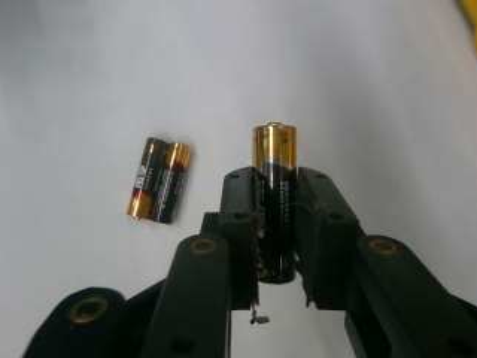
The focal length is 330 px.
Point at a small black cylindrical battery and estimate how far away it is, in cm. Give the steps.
Position in the image: (178, 152)
Edges: (161, 221), (181, 143)
Apparent size = sqrt((181 - 161)^2 + (221 - 143)^2) = 81 px
Real size ≈ 4.8 cm
Depth = focal length * real size / apparent size = 330 * 4.8 / 81 = 19.6 cm
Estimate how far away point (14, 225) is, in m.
0.203
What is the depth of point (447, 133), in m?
0.211
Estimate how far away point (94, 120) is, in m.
0.213
